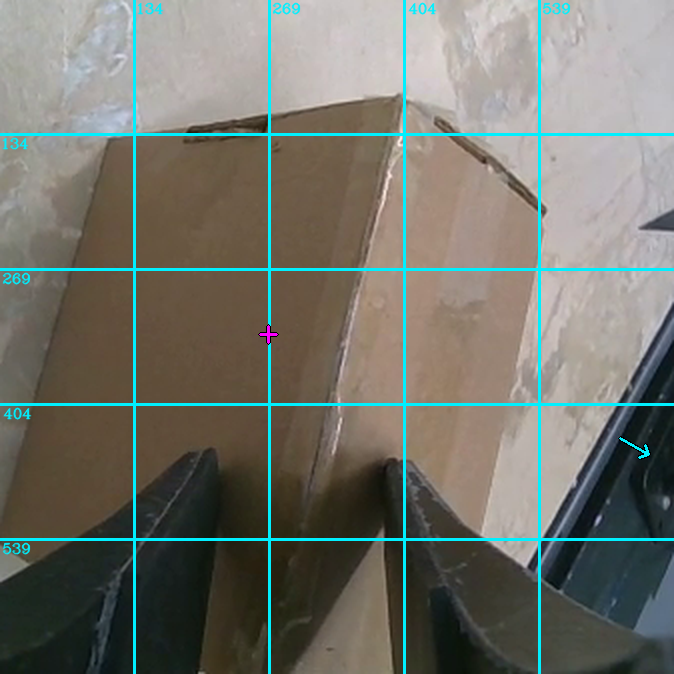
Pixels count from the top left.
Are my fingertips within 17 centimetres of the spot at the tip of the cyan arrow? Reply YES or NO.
NO
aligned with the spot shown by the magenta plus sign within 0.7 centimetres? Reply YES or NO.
NO
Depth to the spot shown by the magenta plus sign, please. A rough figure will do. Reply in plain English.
Estimated at 15 centimetres.
